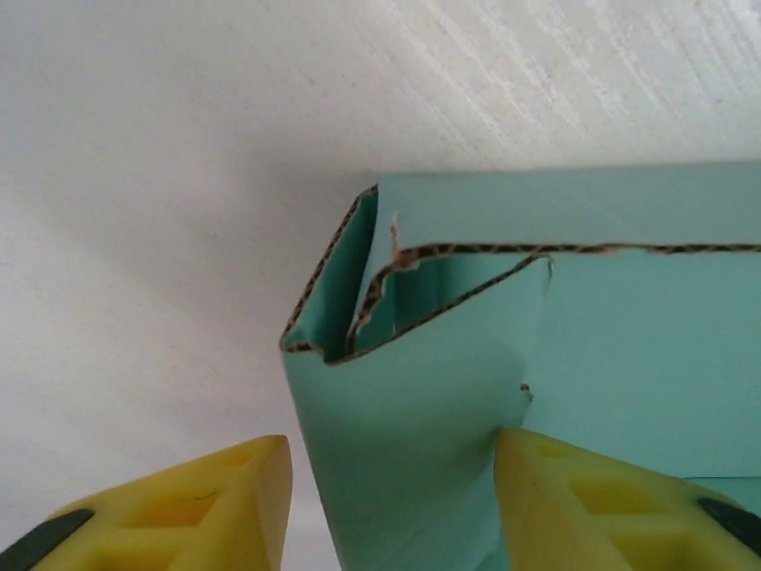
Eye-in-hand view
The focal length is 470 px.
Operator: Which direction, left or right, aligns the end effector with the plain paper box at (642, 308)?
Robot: right
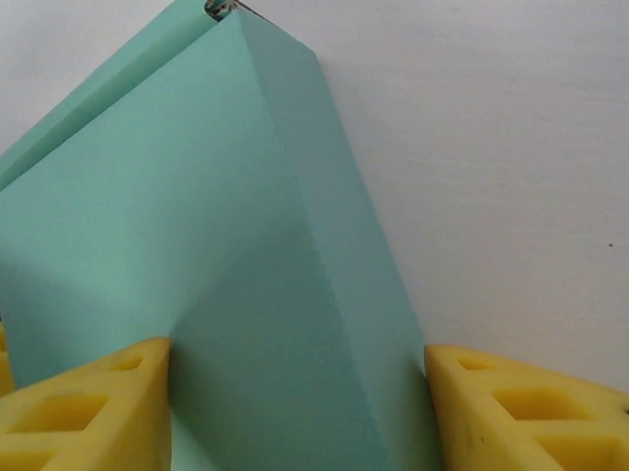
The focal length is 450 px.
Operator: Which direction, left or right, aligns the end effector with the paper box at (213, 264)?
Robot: left
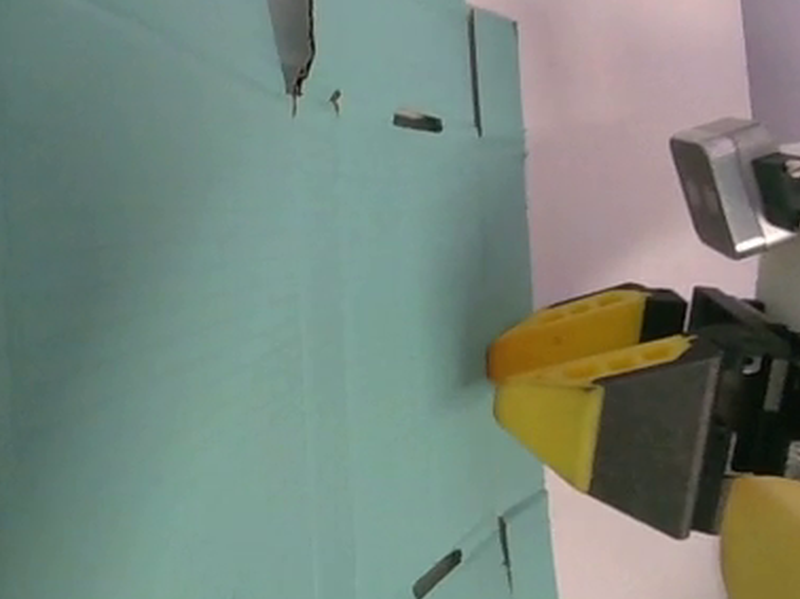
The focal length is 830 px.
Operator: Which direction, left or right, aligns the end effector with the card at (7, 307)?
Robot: left
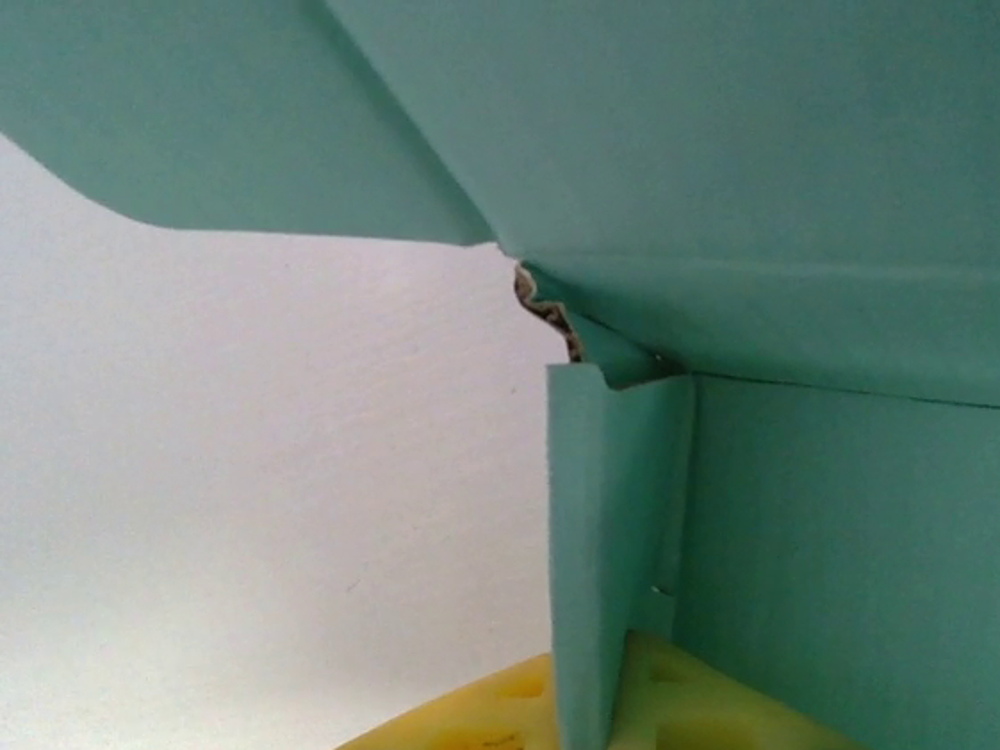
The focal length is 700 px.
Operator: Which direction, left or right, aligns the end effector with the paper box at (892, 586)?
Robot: right
